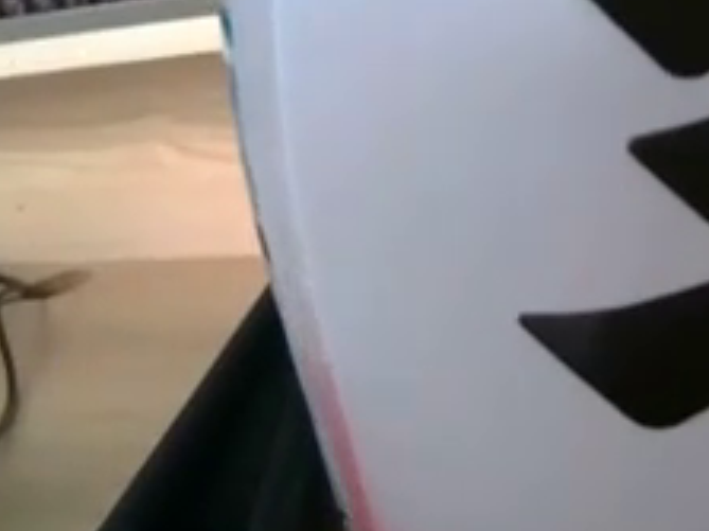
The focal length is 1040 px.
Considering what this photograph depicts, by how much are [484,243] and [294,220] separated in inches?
0.54

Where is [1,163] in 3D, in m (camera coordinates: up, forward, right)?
(0.074, 0.819, -0.249)

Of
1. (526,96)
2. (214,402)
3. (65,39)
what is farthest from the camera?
(65,39)

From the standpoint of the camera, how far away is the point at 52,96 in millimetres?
766

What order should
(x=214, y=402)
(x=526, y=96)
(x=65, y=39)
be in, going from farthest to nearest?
(x=65, y=39) > (x=214, y=402) > (x=526, y=96)

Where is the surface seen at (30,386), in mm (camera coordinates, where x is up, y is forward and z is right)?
(-69, 641, -180)

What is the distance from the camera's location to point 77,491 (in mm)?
510

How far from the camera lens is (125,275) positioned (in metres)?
0.78

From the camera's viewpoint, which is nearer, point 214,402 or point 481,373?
point 481,373

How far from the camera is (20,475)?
0.54 m

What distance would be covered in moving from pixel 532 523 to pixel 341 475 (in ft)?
0.05

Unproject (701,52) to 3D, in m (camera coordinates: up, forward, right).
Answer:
(0.012, 0.056, 0.019)

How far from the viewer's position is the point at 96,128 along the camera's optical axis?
0.76m

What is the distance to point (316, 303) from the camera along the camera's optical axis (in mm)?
73

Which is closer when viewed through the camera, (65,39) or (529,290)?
(529,290)

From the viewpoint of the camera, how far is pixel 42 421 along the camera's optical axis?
591 mm

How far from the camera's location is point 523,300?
6.5cm

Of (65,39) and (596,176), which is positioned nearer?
(596,176)

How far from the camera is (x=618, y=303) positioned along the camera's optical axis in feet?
0.21

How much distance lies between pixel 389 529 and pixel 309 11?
1.54 inches
